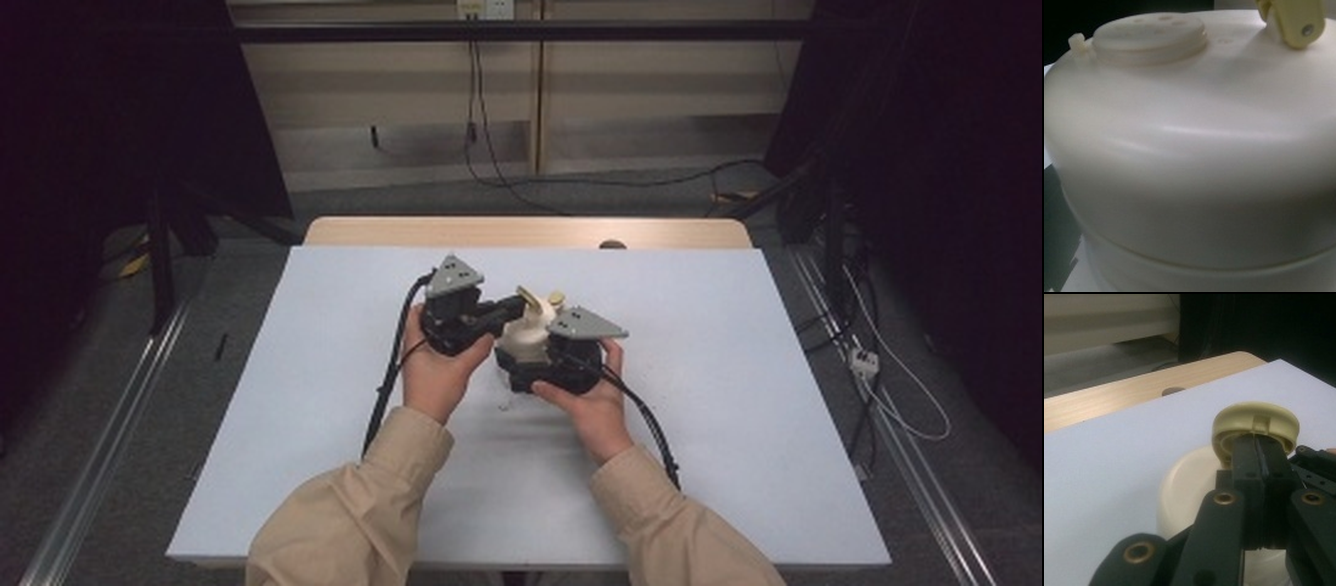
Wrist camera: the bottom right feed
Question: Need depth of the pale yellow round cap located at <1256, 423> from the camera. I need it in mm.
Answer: About 101 mm

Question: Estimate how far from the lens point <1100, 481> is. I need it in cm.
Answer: About 27.3 cm

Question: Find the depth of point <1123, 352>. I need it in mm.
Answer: About 1889 mm

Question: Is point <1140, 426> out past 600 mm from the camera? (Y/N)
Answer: N

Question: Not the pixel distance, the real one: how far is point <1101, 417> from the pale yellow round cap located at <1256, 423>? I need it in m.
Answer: About 0.282 m

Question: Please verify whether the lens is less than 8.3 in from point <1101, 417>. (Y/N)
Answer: N

